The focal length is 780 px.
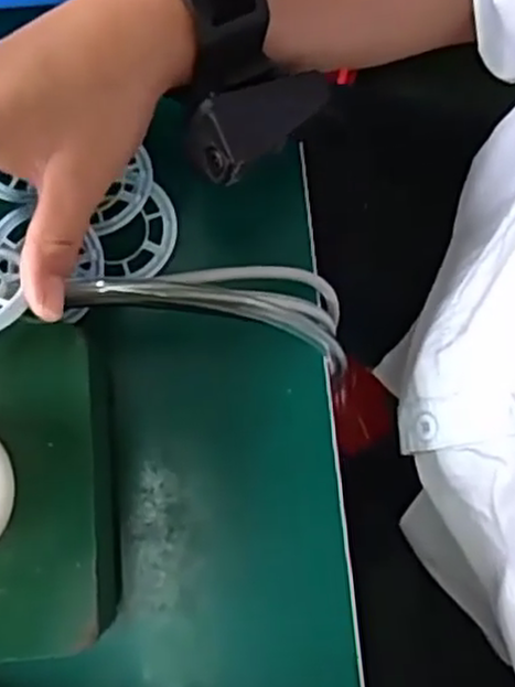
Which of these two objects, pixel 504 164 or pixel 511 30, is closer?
pixel 511 30

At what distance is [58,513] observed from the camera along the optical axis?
29.7 centimetres

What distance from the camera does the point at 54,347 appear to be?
0.987ft

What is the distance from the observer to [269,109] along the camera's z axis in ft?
1.028

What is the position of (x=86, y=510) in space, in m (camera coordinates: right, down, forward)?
(-0.066, 0.063, 0.301)

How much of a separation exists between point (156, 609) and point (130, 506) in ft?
0.143

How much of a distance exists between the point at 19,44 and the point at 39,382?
12.5 centimetres

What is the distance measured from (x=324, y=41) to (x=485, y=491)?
0.708 ft

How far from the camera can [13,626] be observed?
0.942 feet

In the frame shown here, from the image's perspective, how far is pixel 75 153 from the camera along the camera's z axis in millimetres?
275

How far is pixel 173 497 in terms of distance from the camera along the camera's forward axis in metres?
0.340

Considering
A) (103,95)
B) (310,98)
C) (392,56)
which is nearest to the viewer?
(103,95)

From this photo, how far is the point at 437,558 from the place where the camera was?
0.475 meters

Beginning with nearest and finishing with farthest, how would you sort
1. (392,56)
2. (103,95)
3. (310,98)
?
(103,95), (310,98), (392,56)

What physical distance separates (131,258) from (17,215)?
0.179 ft

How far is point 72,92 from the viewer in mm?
272

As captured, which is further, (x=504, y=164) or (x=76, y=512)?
(x=504, y=164)

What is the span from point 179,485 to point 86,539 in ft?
0.179

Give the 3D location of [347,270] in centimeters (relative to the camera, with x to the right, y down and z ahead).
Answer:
(6.9, -5.7, 60.9)

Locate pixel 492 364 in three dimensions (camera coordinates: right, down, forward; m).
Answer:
(0.100, 0.008, 0.342)

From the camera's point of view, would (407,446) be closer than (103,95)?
No

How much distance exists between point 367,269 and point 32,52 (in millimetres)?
378

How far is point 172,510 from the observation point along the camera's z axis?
339 mm
